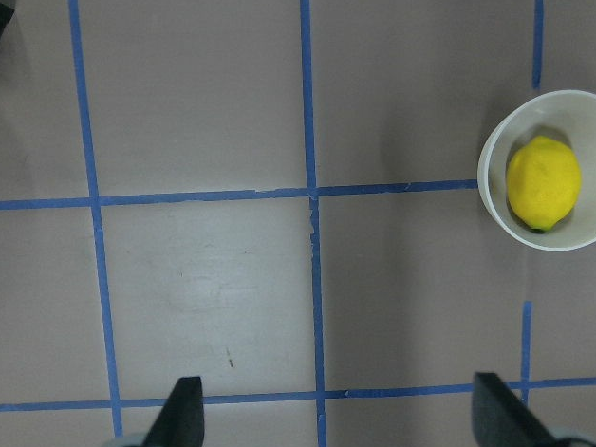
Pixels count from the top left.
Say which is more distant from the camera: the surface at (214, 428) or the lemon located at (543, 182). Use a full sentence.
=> Out of the surface at (214, 428) and the lemon located at (543, 182), the one further from the camera is the surface at (214, 428).
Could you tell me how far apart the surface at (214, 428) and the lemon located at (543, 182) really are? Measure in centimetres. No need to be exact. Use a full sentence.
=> The Euclidean distance from the surface at (214, 428) to the lemon located at (543, 182) measures 45 cm.
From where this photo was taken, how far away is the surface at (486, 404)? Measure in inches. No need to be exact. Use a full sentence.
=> From the viewpoint of this photo, the surface at (486, 404) is 5 in away.
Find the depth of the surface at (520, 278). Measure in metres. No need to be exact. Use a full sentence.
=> From where the picture was taken, the surface at (520, 278) is about 0.50 m away.
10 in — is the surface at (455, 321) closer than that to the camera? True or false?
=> false
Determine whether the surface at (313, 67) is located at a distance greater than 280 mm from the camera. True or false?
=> true
